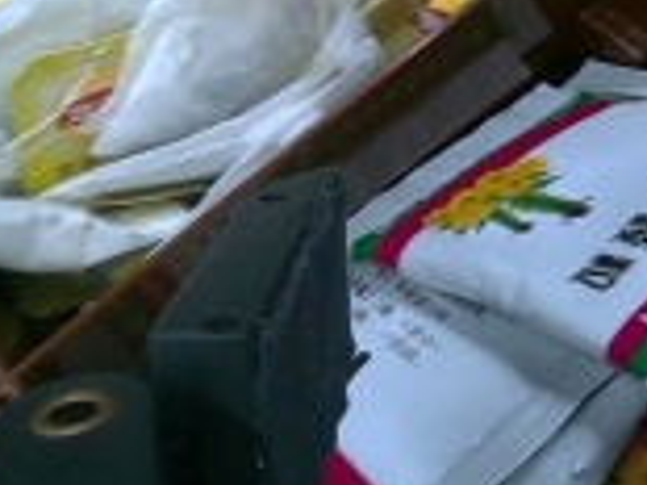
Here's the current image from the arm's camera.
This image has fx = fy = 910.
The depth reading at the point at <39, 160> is 15.7 centimeters.
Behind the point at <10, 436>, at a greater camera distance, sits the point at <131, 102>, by 8.5 centimeters.
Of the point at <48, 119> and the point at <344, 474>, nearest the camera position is the point at <344, 474>.
